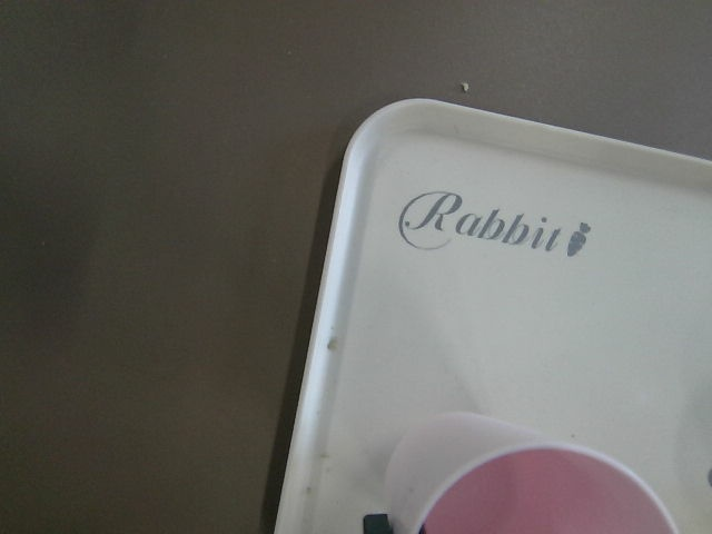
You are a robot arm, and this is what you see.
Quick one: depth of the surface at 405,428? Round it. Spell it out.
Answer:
Twenty-two centimetres
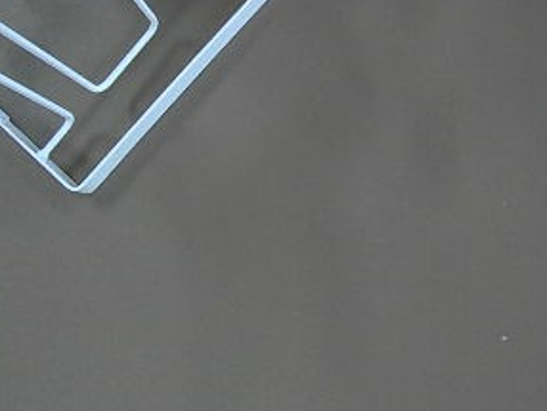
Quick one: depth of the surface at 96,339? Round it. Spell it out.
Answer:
Forty-three centimetres
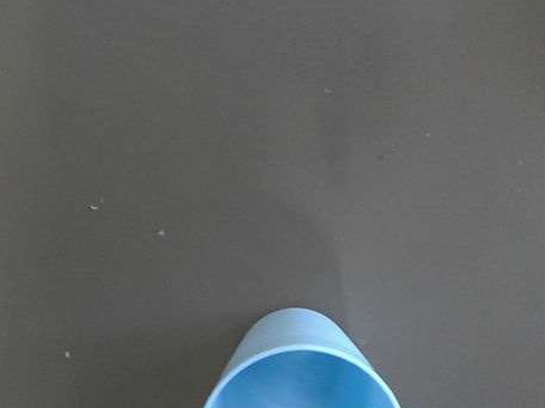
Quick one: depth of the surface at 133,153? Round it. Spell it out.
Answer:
Twenty-seven centimetres
